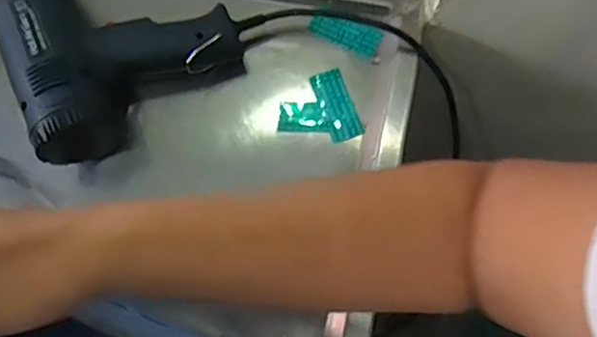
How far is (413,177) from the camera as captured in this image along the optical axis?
0.314 meters

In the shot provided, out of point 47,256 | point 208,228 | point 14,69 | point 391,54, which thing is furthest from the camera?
point 391,54

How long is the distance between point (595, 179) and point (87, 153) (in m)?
0.394

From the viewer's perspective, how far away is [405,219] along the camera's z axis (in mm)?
300

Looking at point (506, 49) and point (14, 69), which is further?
point (506, 49)

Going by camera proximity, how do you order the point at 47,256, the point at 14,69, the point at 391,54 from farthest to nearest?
1. the point at 391,54
2. the point at 14,69
3. the point at 47,256

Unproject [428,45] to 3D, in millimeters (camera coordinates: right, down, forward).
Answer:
(126, -118, 557)

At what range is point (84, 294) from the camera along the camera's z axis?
26.4 cm

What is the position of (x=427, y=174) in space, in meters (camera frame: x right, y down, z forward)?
(0.071, 0.003, 0.318)

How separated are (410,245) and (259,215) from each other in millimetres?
79

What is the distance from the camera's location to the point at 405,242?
301 mm

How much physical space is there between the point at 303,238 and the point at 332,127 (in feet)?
0.722

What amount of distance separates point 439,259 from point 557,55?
1.049ft

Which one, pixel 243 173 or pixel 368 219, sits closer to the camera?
pixel 368 219

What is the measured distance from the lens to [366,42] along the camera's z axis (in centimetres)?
53.4

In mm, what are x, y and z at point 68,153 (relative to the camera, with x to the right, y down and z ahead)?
(-189, -13, 498)

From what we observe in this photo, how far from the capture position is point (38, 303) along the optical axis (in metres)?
0.252

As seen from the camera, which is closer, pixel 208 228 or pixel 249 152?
pixel 208 228

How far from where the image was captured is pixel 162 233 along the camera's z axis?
27.3 cm

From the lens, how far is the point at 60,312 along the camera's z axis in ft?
0.854

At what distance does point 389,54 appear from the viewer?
530 mm

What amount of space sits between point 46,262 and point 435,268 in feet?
0.609

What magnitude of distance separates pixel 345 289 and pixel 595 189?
0.135 meters
